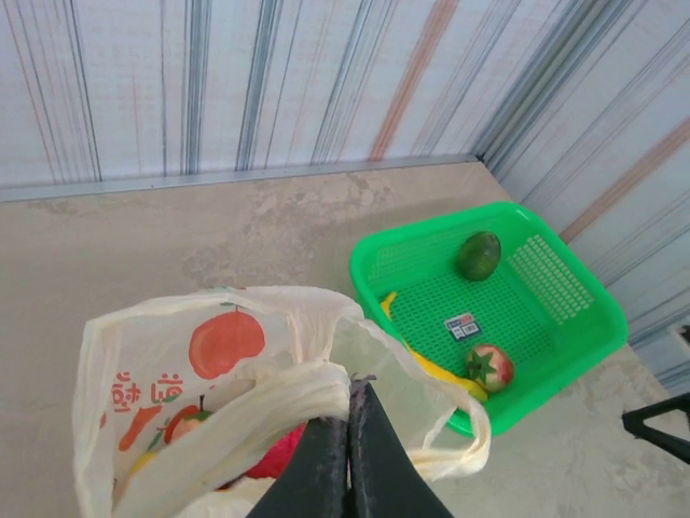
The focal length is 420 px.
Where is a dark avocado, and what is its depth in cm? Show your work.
Pixel: (478, 255)
Edge pixels: (460, 275), (498, 237)
Size in the image = sqrt((498 - 460)**2 + (275 - 237)**2) = 54 px
Physical size ~ 8.1 cm
Depth = focal length * physical size / size in the image = 420 * 8.1 / 54 = 63.0 cm
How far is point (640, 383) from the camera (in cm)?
66.1
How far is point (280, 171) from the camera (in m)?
0.71
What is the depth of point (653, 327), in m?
0.73
